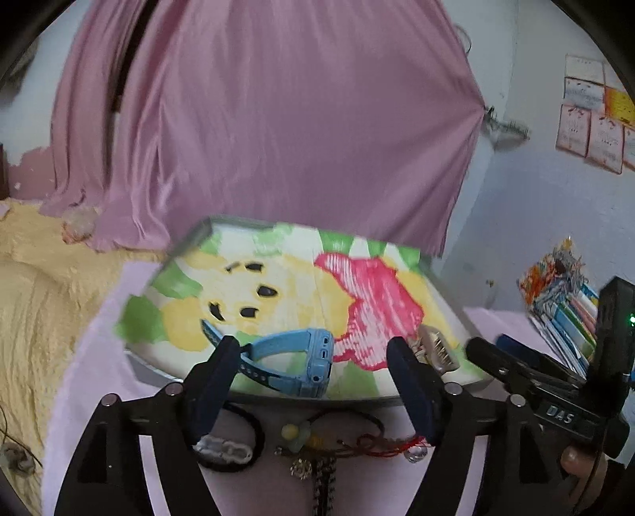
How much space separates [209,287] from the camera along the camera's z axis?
24.0cm

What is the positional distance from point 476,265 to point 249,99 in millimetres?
1361

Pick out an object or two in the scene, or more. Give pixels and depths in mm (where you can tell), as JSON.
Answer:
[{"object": "brooch", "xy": [304, 468], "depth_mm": 122}, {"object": "black hair tie", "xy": [257, 433]}, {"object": "blue smartwatch", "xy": [296, 359], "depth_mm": 186}, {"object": "picture tray", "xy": [278, 254], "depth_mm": 326}, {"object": "silver band", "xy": [437, 349]}]

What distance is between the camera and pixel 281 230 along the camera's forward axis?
33.9 cm

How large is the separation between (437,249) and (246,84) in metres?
1.181

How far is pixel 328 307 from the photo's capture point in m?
0.271

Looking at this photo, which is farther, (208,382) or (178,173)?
(178,173)

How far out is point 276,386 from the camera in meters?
0.149

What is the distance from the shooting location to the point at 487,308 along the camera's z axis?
3.397 ft

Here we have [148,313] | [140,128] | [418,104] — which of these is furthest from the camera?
[418,104]

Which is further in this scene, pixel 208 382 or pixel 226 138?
pixel 226 138

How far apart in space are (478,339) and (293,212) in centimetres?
87.7

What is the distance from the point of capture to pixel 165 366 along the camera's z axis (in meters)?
0.147

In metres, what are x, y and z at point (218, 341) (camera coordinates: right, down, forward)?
(-0.076, 0.051, 0.179)

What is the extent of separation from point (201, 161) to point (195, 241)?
0.630m

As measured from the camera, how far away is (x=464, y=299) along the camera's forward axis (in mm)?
1208

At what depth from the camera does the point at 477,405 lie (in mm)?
59

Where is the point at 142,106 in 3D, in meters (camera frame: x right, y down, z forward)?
(-0.635, -0.630, 0.565)
